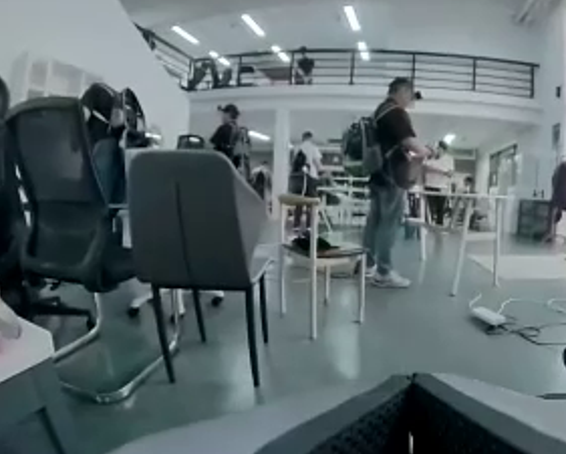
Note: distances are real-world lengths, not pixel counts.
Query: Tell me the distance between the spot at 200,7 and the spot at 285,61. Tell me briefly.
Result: Roughly 2.35 m.
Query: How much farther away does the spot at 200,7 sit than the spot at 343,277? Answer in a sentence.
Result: It's 3.72 m farther away.
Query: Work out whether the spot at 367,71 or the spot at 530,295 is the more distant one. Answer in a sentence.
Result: The farther one is the spot at 367,71.
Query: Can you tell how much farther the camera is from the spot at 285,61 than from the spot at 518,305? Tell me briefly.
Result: Estimated 4.53 m.
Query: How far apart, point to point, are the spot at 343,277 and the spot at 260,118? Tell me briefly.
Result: Looks like 4.57 m.
